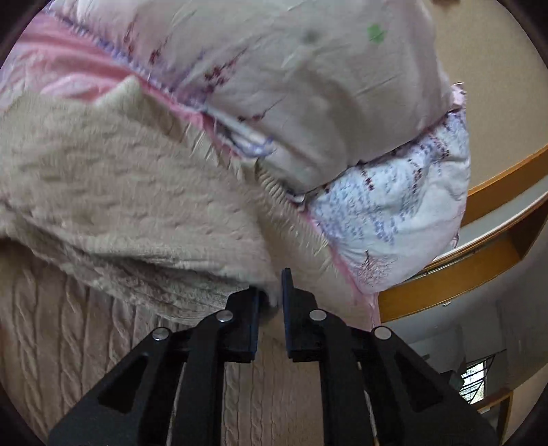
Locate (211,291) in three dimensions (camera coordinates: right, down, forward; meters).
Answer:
(-0.037, 0.040, 0.118)

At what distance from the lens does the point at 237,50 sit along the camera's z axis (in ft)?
0.429

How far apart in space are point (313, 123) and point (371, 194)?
0.157 m

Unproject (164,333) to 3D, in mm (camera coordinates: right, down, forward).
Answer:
(-39, 40, 61)

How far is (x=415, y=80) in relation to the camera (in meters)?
0.170

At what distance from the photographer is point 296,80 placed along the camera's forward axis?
0.158 metres

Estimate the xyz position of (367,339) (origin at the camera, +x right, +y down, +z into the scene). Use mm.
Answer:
(35, 43, 65)

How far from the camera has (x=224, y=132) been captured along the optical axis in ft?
0.738

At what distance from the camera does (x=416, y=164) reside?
0.273m

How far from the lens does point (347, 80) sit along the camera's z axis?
0.159 metres

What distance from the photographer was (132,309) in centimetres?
8.8

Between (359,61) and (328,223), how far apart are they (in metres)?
0.254

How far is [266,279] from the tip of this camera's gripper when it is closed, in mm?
32

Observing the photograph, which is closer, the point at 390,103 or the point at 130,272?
the point at 130,272

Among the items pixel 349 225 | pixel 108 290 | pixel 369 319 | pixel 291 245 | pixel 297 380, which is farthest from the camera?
pixel 369 319

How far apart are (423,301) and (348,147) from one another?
1.780 meters

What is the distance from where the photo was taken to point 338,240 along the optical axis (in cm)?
36.6

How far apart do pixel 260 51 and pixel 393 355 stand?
21.0 centimetres

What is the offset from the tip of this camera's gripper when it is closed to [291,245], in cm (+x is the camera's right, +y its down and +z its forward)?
(2.4, -0.7, 14.3)

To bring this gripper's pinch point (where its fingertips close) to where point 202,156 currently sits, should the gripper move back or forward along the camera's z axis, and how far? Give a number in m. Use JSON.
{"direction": "forward", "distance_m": 0.045}

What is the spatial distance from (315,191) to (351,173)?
65 millimetres

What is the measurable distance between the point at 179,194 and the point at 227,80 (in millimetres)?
116

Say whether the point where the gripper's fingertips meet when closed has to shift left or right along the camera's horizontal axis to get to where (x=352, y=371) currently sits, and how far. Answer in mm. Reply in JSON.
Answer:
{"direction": "right", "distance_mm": 23}

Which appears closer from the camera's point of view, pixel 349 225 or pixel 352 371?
pixel 352 371

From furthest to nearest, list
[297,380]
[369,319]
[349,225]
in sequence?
[369,319] → [349,225] → [297,380]

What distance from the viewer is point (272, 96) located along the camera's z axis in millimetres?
172
